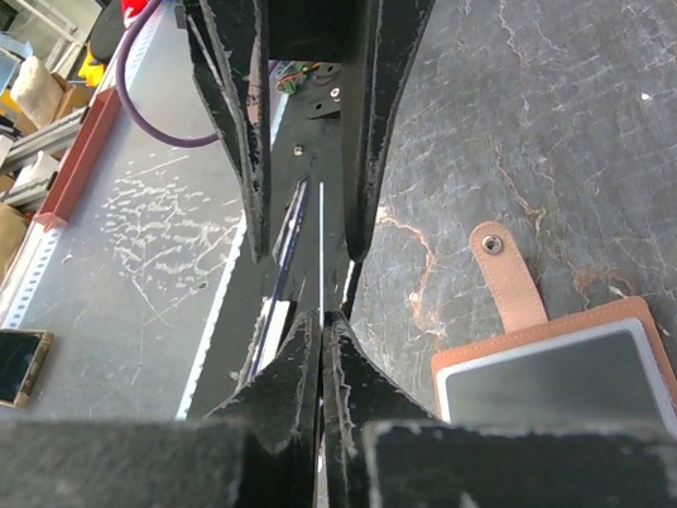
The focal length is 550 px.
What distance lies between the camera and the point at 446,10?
1.375ft

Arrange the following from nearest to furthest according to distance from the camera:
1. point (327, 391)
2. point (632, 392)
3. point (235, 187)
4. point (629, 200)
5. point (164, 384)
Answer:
point (327, 391) → point (632, 392) → point (629, 200) → point (164, 384) → point (235, 187)

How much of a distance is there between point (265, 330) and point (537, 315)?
0.601ft

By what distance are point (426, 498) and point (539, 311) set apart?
0.254m

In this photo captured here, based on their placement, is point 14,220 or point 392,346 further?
point 14,220

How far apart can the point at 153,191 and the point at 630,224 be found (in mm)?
454

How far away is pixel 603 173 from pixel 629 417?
5.01 inches

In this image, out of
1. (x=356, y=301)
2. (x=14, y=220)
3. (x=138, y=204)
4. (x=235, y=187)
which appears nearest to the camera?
(x=356, y=301)

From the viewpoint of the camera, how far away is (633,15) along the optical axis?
1.035 feet

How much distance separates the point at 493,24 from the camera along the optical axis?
0.382 metres

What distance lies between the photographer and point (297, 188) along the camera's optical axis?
1.382 feet

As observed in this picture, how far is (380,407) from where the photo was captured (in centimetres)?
8.2

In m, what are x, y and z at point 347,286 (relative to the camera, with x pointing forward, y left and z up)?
(0.351, -0.006, -0.021)

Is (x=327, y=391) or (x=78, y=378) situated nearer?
(x=327, y=391)

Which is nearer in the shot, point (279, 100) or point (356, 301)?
point (356, 301)

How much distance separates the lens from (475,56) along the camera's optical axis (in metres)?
0.378

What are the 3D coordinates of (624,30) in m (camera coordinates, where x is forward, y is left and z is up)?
(0.315, -0.163, 0.127)

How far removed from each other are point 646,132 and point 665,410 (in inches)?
5.63

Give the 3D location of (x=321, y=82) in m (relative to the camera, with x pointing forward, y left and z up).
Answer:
(0.463, 0.015, 0.144)

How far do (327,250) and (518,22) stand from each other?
20.0 centimetres

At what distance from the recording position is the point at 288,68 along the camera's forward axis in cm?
49.9

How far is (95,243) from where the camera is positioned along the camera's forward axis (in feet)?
1.951

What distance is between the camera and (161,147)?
0.604 metres
